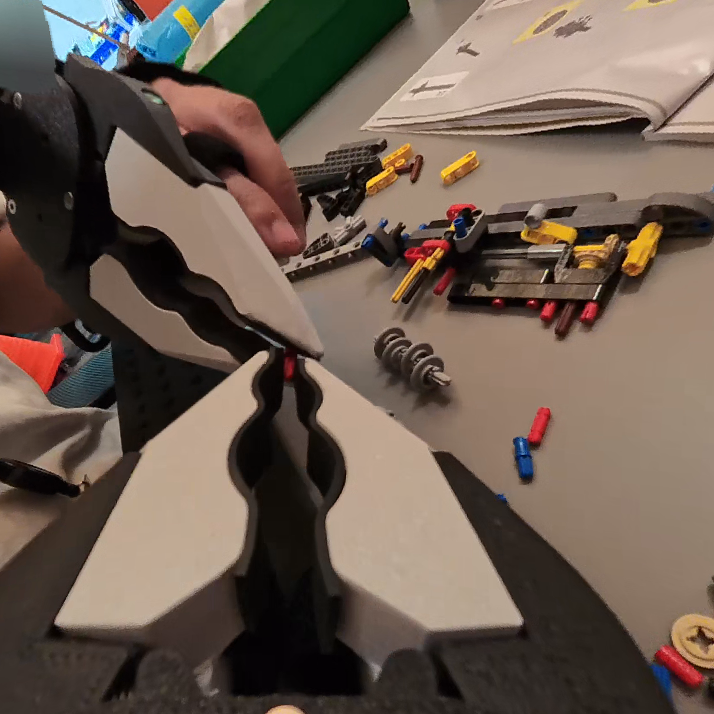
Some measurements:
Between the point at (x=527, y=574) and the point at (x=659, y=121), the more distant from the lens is the point at (x=659, y=121).
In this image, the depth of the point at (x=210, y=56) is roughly 499 mm.
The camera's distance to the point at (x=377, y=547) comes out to 73 mm.
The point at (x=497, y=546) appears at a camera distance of 76 mm.
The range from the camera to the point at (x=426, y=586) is 68 mm.
